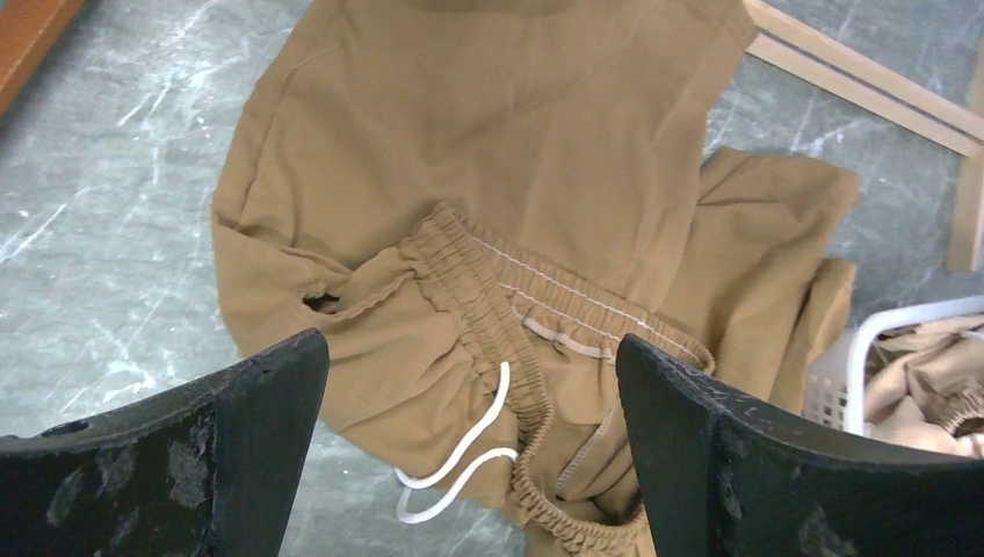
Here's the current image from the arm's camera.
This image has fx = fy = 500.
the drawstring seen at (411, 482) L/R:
Left.
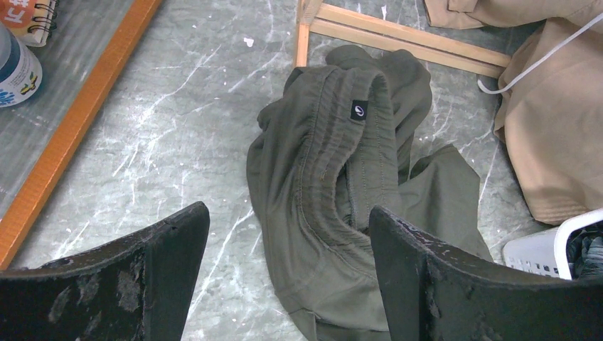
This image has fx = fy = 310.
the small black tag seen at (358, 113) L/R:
Right.
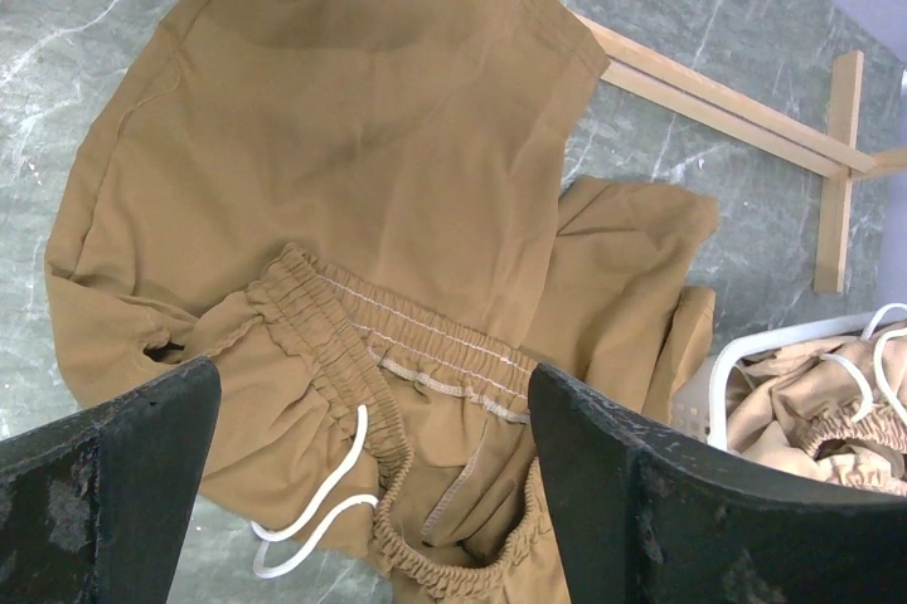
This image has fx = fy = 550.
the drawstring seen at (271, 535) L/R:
Left.
